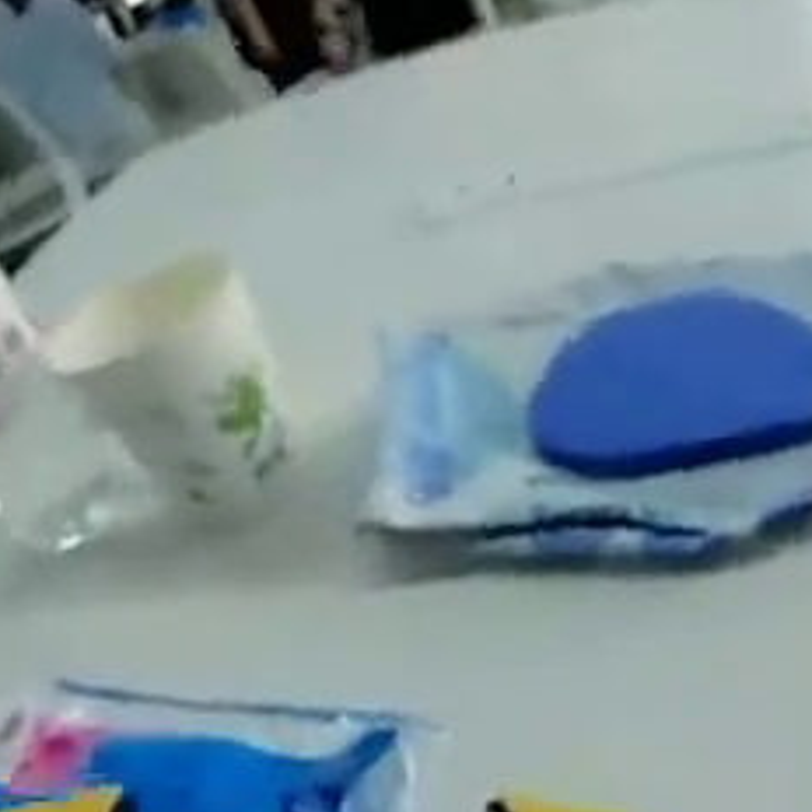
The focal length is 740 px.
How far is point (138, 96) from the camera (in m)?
2.456
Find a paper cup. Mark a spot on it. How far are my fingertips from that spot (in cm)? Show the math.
Where the fingertips would meet: at (366, 783), depth ≈ 12.8 cm
Paper cup: at (162, 355), depth ≈ 21.8 cm
Forward = object depth - fingertip depth = 21.8 - 12.8 = 9.0 cm
Right of the fingertips ≈ -5.4 cm
Down from the fingertips ≈ -9.3 cm
Total distance = sqrt(forward^2 + right^2 + down^2) = sqrt(9.0^2 + (-5.4)^2 + (-9.3)^2) = 14.0 cm
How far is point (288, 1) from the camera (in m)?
2.143
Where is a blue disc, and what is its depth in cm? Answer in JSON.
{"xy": [684, 379], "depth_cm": 20.7}
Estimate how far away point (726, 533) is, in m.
0.169
